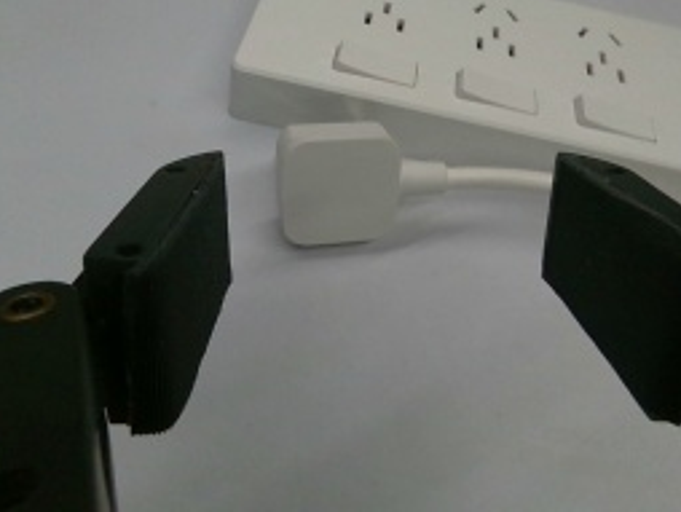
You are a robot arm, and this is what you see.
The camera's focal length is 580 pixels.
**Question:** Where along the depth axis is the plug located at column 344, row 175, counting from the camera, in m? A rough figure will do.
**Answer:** It's about 0.17 m away.

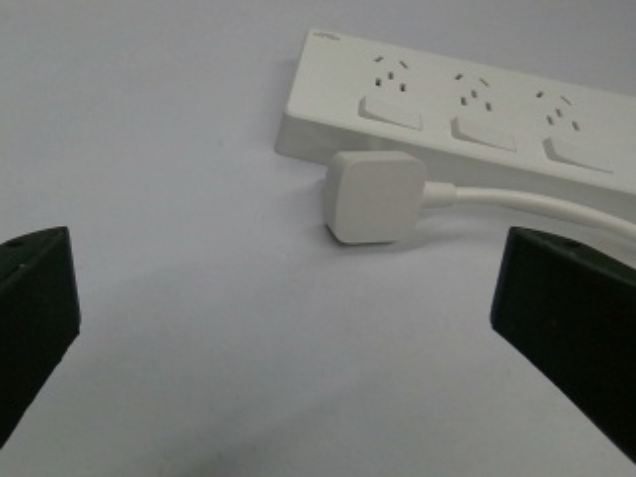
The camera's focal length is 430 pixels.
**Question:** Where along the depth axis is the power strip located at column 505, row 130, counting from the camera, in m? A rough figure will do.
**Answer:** It's about 0.21 m away.

